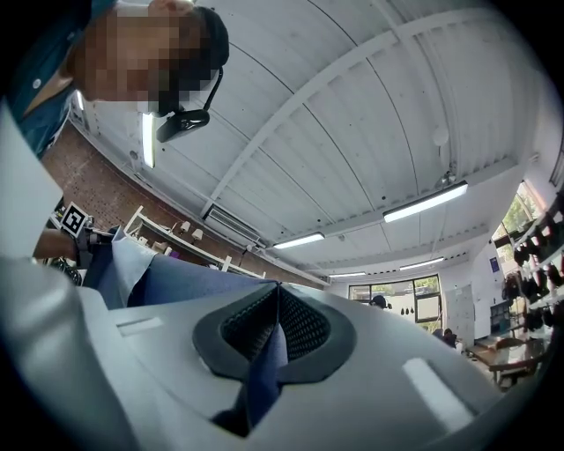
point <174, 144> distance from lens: 1.63 m
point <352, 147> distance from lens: 1.27 m
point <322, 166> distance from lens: 1.57 m
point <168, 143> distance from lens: 1.62 m
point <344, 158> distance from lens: 1.41 m
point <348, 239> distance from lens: 2.76 m
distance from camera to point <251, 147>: 1.55 m
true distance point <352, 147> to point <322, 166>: 0.42 m
